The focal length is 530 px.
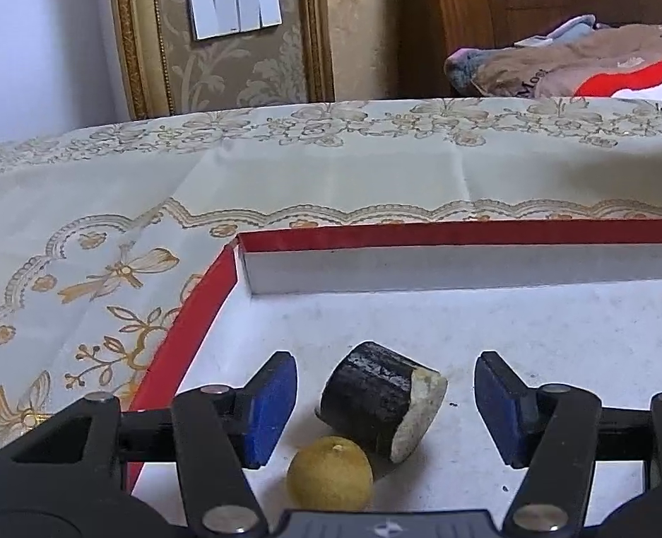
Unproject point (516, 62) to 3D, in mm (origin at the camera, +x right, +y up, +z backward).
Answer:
(378, 427, -988)

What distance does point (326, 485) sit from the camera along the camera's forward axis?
0.15 meters

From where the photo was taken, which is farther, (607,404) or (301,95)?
(301,95)

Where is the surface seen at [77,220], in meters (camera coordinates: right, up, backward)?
(-0.194, 0.034, -0.369)

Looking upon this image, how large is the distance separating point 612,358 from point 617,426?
12.9 cm

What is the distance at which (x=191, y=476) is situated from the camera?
73 millimetres

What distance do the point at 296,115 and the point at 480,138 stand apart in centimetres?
19.6

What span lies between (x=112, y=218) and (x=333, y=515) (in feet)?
1.15

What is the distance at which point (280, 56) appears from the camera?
938mm

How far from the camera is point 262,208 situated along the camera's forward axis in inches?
13.89

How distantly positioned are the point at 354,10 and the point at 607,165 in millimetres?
835

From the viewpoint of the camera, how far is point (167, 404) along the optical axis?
0.592 feet

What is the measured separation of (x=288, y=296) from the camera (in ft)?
0.85

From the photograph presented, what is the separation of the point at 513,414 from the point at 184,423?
0.209ft

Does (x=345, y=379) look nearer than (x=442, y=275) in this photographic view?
Yes

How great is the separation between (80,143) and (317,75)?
579 millimetres

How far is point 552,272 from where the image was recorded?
0.796 ft

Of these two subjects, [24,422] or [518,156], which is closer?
[24,422]

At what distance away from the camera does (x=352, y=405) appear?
0.17 metres

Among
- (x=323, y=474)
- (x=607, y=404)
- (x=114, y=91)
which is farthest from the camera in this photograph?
(x=114, y=91)

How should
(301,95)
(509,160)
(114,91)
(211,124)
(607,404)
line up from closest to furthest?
(607,404) → (509,160) → (211,124) → (114,91) → (301,95)

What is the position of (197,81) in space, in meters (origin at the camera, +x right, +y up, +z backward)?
(-0.237, 0.319, -0.857)

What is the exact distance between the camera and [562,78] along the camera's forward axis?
91.9 centimetres
